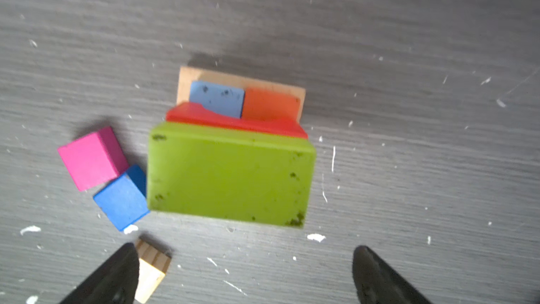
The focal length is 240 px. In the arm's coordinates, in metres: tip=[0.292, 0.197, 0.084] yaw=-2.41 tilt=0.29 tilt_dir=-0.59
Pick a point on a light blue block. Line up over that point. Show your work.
Light blue block: at (220, 98)
Where the gripper would land: (253, 178)
Gap right in the picture ≈ -0.016 m
Gap up in the picture ≈ 0.054 m
Picture right, in the arm's axes = (cos(yaw), sin(yaw)) = (cos(-2.41), sin(-2.41)) = (-0.744, -0.668)
Picture up, in the arm's axes = (-sin(yaw), cos(yaw)) = (0.668, -0.744)
Move = gap right * picture right + gap up * picture up = -0.016 * (-0.744, -0.668) + 0.054 * (0.668, -0.744) = (0.048, -0.029) m
Target = tip + move = (0.292, 0.197) + (0.048, -0.029) = (0.340, 0.168) m
Distance to move = sqrt(0.048^2 + (-0.029)^2) = 0.056 m
Lined up before moving (within 0.02 m)? 0.056 >= 0.02, so no
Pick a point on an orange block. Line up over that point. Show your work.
Orange block: at (265, 104)
Where the gripper would land: (253, 178)
Gap right in the picture ≈ 0.007 m
Gap up in the picture ≈ 0.051 m
Picture right, in the arm's axes = (cos(yaw), sin(yaw)) = (cos(-2.41), sin(-2.41)) = (-0.744, -0.668)
Picture up, in the arm's axes = (-sin(yaw), cos(yaw)) = (0.668, -0.744)
Move = gap right * picture right + gap up * picture up = 0.007 * (-0.744, -0.668) + 0.051 * (0.668, -0.744) = (0.029, -0.043) m
Target = tip + move = (0.292, 0.197) + (0.029, -0.043) = (0.321, 0.154) m
Distance to move = sqrt(0.029^2 + (-0.043)^2) = 0.052 m
Lined up before moving (within 0.02 m)? 0.052 >= 0.02, so no
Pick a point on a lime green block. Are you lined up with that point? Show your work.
Lime green block: at (220, 173)
Where the gripper would land: (253, 178)
Gap right in the picture ≈ -0.008 m
Gap up in the picture ≈ 0.034 m
Picture right, in the arm's axes = (cos(yaw), sin(yaw)) = (cos(-2.41), sin(-2.41)) = (-0.744, -0.668)
Picture up, in the arm's axes = (-sin(yaw), cos(yaw)) = (0.668, -0.744)
Move = gap right * picture right + gap up * picture up = -0.008 * (-0.744, -0.668) + 0.034 * (0.668, -0.744) = (0.029, -0.020) m
Target = tip + move = (0.292, 0.197) + (0.029, -0.020) = (0.321, 0.177) m
Distance to move = sqrt(0.029^2 + (-0.020)^2) = 0.035 m
Lined up (within 0.02 m)? 0.035 >= 0.02, so no
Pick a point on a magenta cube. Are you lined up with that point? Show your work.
Magenta cube: at (92, 156)
Where the gripper would land: (253, 178)
Gap right in the picture ≈ -0.099 m
Gap up in the picture ≈ 0.019 m
Picture right, in the arm's axes = (cos(yaw), sin(yaw)) = (cos(-2.41), sin(-2.41)) = (-0.744, -0.668)
Picture up, in the arm's axes = (-sin(yaw), cos(yaw)) = (0.668, -0.744)
Move = gap right * picture right + gap up * picture up = -0.099 * (-0.744, -0.668) + 0.019 * (0.668, -0.744) = (0.086, 0.052) m
Target = tip + move = (0.292, 0.197) + (0.086, 0.052) = (0.378, 0.249) m
Distance to move = sqrt(0.086^2 + 0.052^2) = 0.100 m
Lined up (within 0.02 m)? 0.100 >= 0.02, so no
